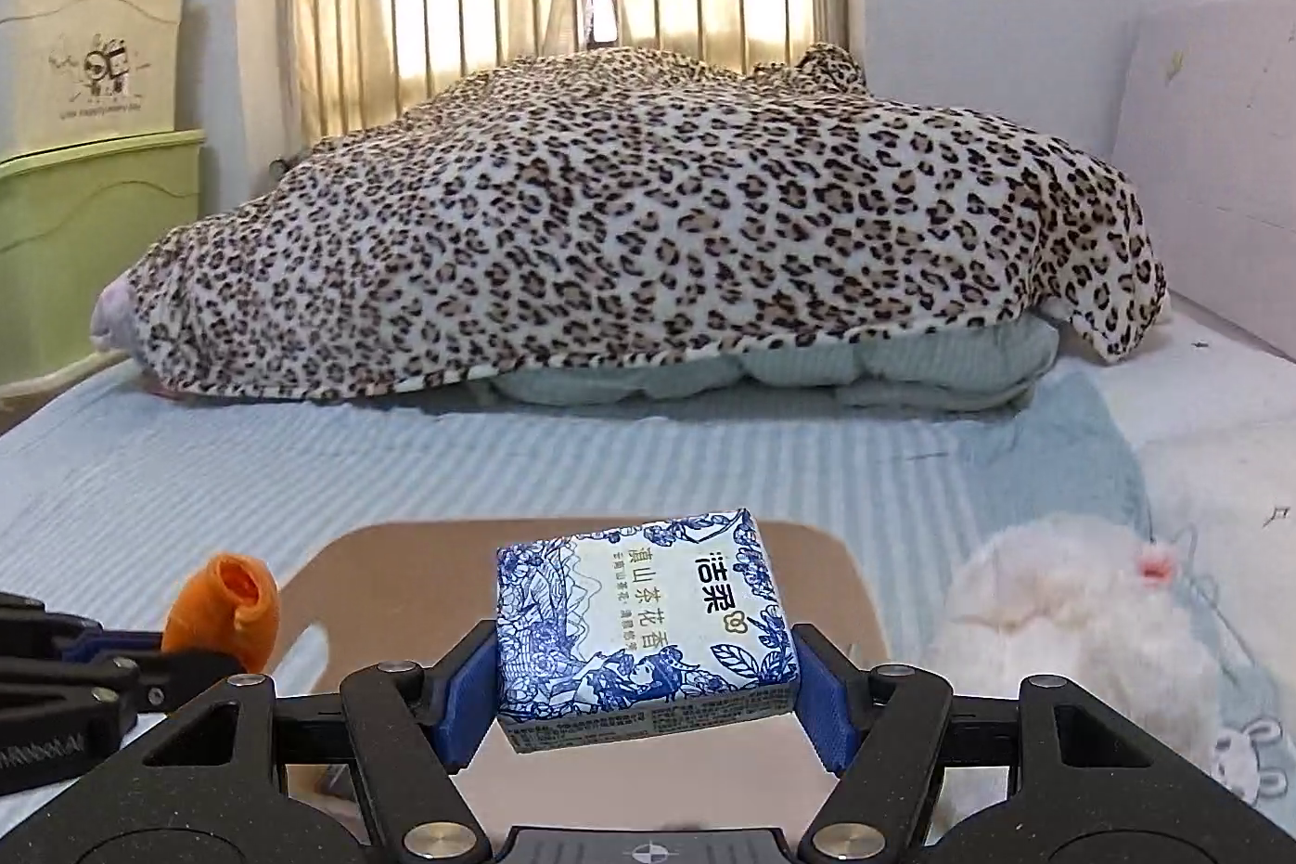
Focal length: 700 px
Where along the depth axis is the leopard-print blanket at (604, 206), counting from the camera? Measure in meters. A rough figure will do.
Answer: About 0.70 meters
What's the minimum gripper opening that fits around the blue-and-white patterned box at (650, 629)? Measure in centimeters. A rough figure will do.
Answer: About 5 centimeters
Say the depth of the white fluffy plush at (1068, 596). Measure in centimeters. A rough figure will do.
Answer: About 30 centimeters
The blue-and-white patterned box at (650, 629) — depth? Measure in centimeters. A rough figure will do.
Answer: About 13 centimeters
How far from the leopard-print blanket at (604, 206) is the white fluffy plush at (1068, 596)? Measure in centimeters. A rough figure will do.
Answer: About 59 centimeters
